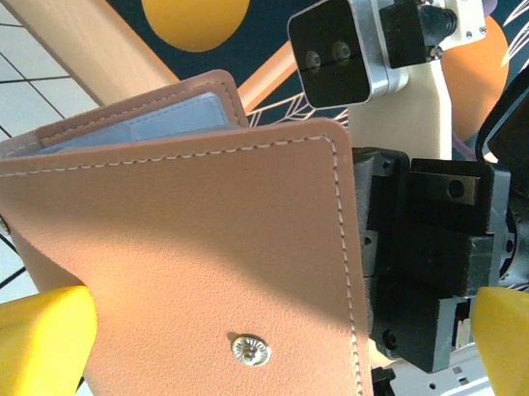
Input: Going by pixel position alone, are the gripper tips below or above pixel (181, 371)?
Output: above
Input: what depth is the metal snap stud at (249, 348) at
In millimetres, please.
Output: about 88 mm
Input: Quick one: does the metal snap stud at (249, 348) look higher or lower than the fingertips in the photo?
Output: lower
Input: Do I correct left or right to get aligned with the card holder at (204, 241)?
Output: left
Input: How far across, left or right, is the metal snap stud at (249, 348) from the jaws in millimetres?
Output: 8 mm to the left
